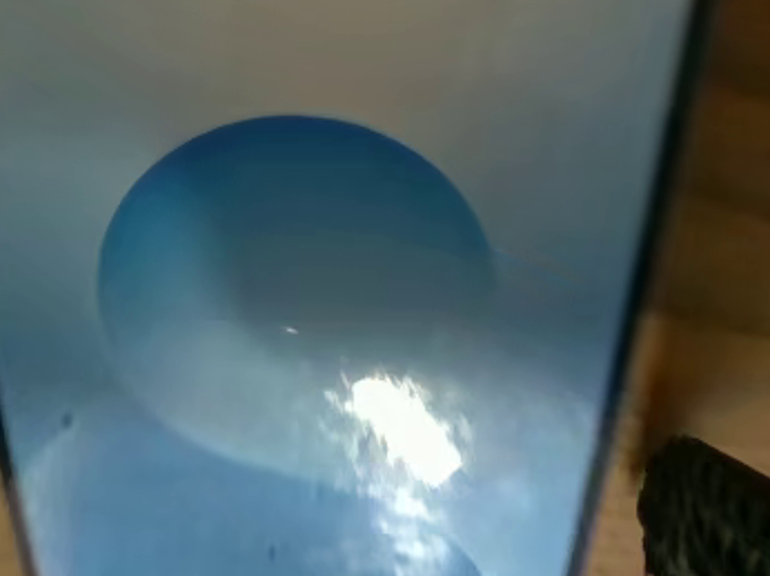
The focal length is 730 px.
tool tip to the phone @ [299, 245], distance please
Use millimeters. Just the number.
37
